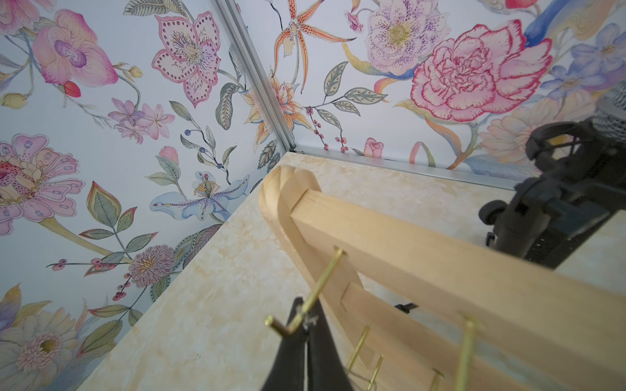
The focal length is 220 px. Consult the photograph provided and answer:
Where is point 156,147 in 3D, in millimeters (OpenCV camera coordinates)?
(-302, -75, 442)

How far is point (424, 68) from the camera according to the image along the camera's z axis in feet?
1.111

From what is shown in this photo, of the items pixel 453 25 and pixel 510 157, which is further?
pixel 510 157

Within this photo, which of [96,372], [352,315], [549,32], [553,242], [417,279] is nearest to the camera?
[417,279]

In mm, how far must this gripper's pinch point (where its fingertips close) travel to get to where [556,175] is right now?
180

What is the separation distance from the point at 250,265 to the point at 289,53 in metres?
0.419

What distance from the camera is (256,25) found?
0.477m

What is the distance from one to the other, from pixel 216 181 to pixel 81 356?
39.9 cm

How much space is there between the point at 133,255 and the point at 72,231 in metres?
0.106

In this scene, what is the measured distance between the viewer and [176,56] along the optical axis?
1.427 feet

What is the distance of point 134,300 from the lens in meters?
0.466

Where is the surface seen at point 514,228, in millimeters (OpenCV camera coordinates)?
(150, 28, 157)

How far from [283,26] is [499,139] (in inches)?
16.90

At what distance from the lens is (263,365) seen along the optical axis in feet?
0.992

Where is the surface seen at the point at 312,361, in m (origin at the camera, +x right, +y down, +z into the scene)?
(0.002, 0.047, 0.063)

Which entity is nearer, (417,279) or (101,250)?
(417,279)

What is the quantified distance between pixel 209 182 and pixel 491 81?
56.4cm

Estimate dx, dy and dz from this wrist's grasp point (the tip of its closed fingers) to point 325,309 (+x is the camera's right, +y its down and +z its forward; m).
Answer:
(0.014, 0.030, 0.059)

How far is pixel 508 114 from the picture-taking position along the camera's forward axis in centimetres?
31.4

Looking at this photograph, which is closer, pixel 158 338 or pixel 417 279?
pixel 417 279

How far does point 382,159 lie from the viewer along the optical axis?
0.503 metres

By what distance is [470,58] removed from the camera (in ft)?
0.981

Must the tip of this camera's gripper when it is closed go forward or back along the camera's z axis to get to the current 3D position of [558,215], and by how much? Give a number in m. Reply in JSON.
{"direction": "forward", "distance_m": 0.034}

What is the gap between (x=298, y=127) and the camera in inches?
24.33

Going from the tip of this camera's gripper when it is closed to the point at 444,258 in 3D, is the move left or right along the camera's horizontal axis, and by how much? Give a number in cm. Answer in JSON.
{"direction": "right", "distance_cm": 3.7}

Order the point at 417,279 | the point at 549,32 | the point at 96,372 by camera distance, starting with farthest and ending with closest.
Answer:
the point at 96,372 → the point at 549,32 → the point at 417,279

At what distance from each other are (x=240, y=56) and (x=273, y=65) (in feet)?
0.271
